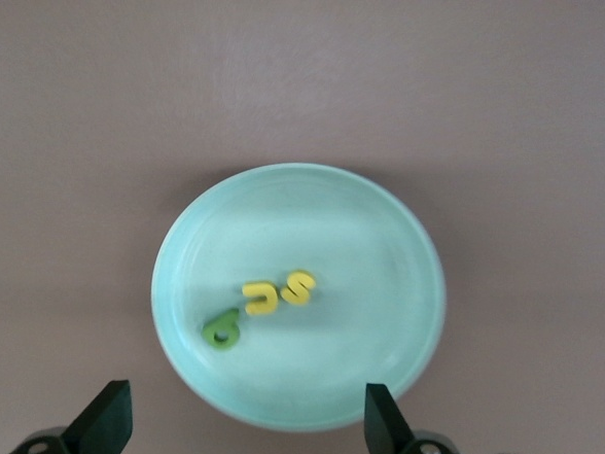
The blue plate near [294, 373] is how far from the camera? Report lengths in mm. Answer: It's 309mm away.
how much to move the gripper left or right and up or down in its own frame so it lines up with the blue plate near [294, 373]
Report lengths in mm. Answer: Shift 25mm right and 54mm down.
